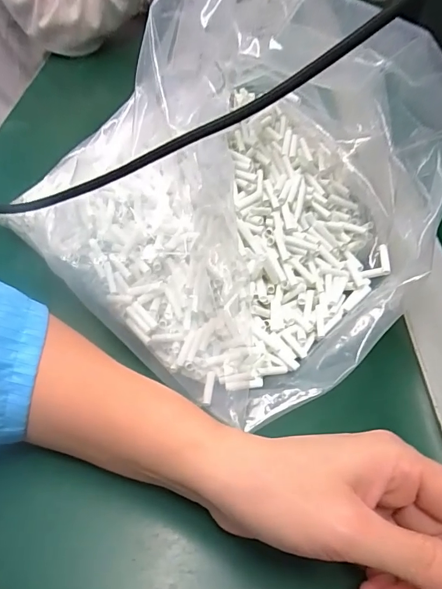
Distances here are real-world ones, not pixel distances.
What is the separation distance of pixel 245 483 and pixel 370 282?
0.626ft

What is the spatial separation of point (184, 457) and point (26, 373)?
9.1 cm

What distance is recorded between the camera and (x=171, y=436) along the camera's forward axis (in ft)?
0.609

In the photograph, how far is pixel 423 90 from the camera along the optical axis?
30.8 centimetres

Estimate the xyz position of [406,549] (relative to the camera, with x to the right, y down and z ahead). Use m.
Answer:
(0.069, 0.096, 0.154)

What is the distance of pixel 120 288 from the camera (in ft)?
0.934

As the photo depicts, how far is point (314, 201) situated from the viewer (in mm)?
336

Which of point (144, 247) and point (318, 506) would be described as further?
point (144, 247)

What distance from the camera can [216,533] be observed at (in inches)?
9.24

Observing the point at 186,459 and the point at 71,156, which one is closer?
the point at 186,459

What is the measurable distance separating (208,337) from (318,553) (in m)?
0.147

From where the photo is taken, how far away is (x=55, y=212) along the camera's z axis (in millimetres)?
323

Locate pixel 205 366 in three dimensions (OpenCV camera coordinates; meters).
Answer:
(-0.010, 0.046, 0.265)

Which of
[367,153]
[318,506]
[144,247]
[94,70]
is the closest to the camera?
[318,506]

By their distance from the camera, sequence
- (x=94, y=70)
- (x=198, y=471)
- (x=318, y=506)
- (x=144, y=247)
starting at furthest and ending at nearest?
(x=94, y=70) > (x=144, y=247) > (x=198, y=471) > (x=318, y=506)

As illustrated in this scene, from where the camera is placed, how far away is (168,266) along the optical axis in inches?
11.35

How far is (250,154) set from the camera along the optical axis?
338 millimetres

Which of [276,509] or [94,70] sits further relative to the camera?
[94,70]

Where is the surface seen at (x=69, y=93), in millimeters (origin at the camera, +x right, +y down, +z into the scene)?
(-214, -272, 632)

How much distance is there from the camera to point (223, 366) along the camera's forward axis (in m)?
0.266

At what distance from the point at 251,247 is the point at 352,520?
19.5cm

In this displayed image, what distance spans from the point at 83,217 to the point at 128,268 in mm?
57

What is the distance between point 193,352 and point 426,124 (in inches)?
8.19
